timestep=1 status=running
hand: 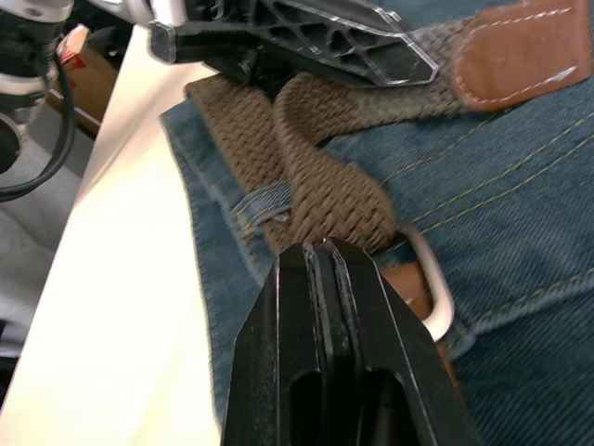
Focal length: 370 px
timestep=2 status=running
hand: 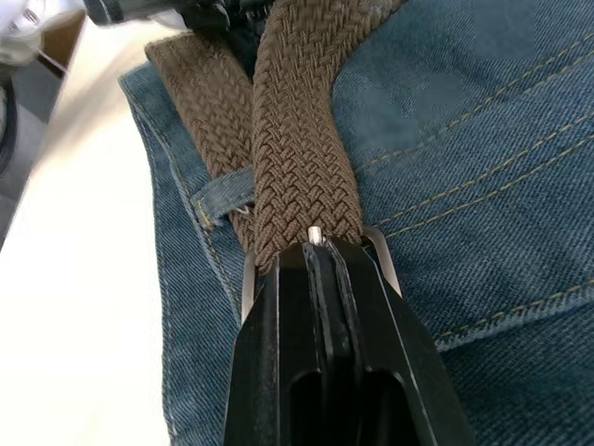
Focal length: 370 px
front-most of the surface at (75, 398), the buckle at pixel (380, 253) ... The buckle at pixel (380, 253)
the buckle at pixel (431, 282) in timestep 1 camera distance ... 9 centimeters
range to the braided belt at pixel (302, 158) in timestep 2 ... 11 centimeters
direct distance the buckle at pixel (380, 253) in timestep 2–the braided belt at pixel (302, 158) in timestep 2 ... 4 centimeters
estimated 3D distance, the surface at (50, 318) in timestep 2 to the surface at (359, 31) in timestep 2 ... 19 centimeters
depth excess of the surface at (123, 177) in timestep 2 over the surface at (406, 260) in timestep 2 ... 11 centimeters
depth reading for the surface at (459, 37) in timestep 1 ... 12 centimeters
